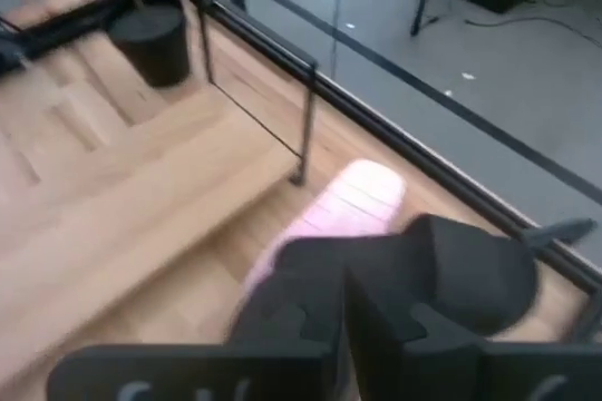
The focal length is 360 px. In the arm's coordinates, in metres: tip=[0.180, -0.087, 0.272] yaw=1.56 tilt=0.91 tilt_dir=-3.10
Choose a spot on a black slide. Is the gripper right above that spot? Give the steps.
Black slide: pixel (476, 267)
Spot straight below the gripper: (339, 376)
Offset right in the picture ≈ 0.121 m
Offset up in the picture ≈ 0.075 m
Picture right, in the arm's axes = (cos(yaw), sin(yaw)) = (cos(1.56), sin(1.56)) = (0.011, 1.000)
Picture up, in the arm's axes = (-sin(yaw), cos(yaw)) = (-1.000, 0.011)
Move = offset right * picture right + offset up * picture up = 0.121 * (0.011, 1.000) + 0.075 * (-1.000, 0.011) = (-0.074, 0.122) m
Target = tip + move = (0.180, -0.087) + (-0.074, 0.122) = (0.106, 0.035) m
Distance to move = sqrt((-0.074)^2 + 0.122^2) = 0.143 m
Lined up (within 0.02 m)? 0.143 >= 0.02, so no
